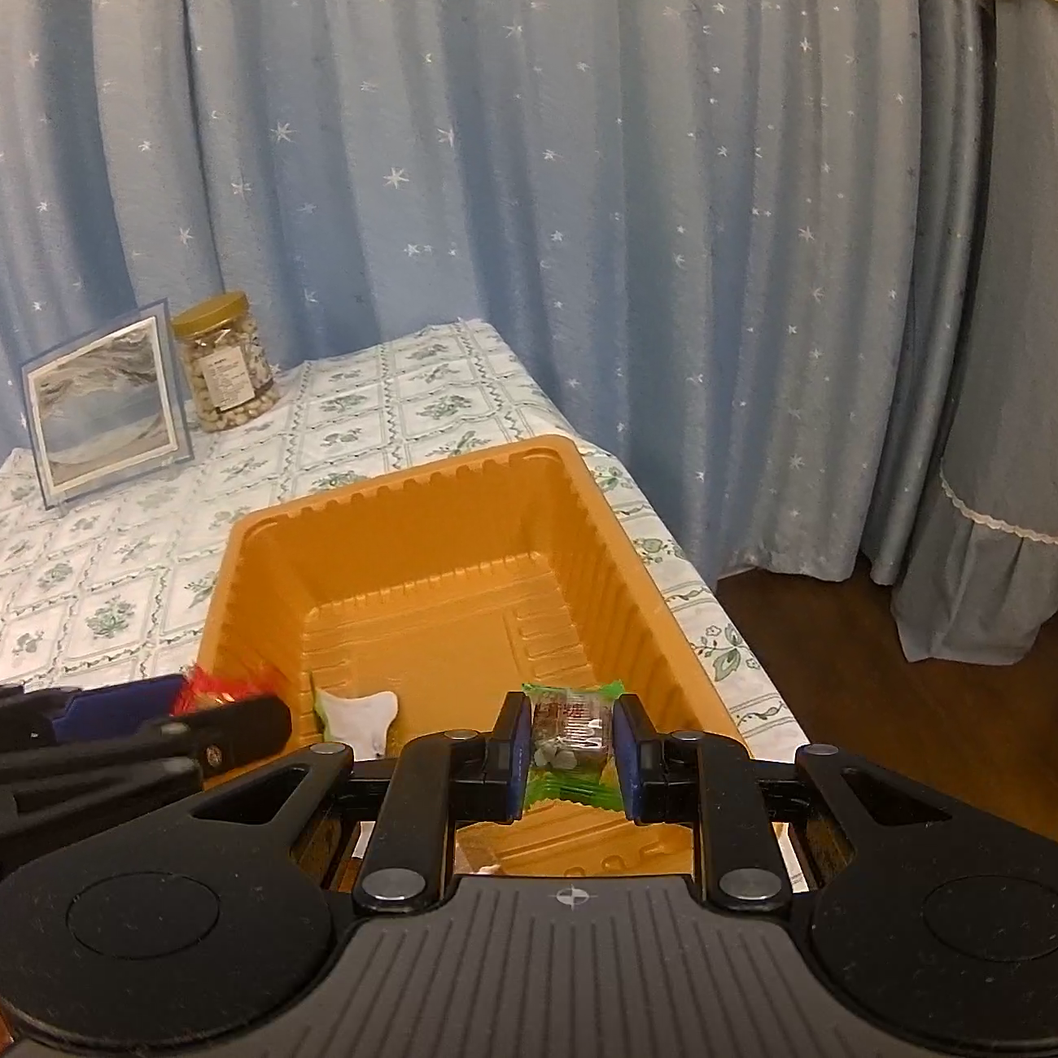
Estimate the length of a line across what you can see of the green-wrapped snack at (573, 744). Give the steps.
Actual size ≈ 2.6 cm
Opposite edges: (573, 802), (574, 689)
Apparent size = sqrt((574 - 573)^2 + (802 - 689)^2) = 113 px
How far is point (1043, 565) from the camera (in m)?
0.947
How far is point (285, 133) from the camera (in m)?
0.576
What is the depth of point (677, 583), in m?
0.347
